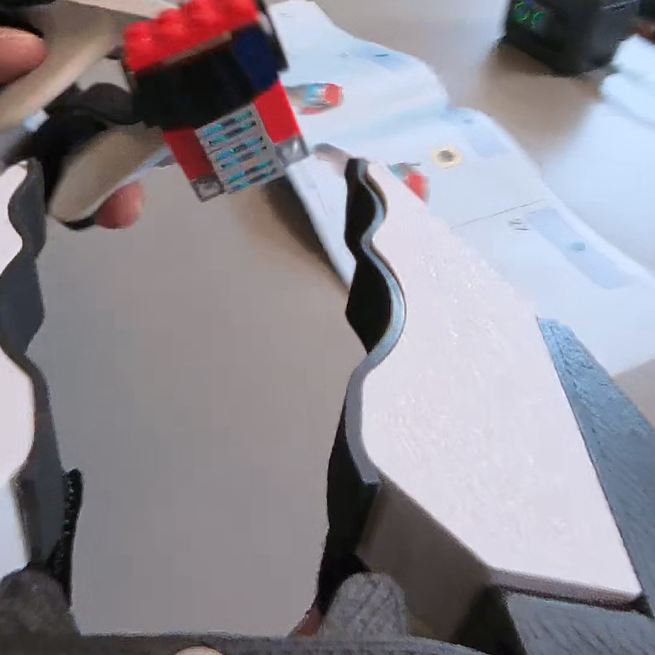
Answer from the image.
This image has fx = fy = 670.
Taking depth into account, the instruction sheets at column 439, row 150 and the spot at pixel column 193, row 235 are 0.14 m apart.
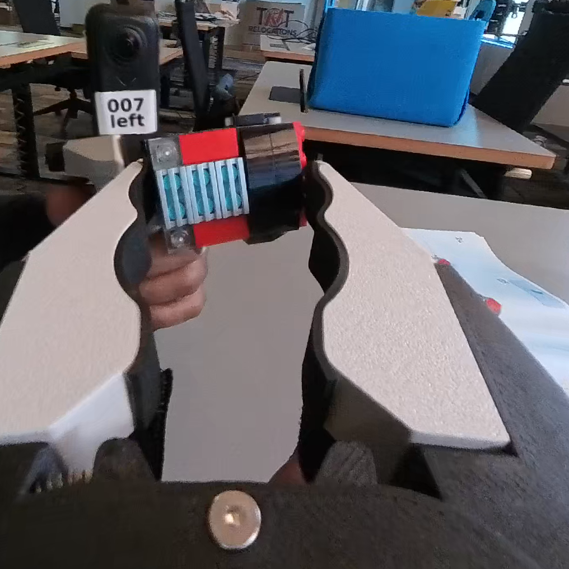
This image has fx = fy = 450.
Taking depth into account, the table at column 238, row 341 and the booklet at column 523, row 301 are 0.24 m apart.
